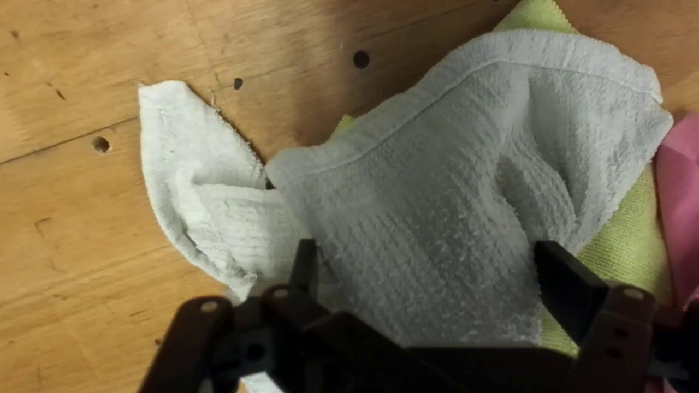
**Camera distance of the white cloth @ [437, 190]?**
roughly 15 centimeters

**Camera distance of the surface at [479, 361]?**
roughly 9 centimeters

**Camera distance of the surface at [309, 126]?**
roughly 23 centimeters

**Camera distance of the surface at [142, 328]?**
roughly 27 centimeters

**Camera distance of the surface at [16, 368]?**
roughly 28 centimeters

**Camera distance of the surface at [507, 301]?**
roughly 14 centimeters

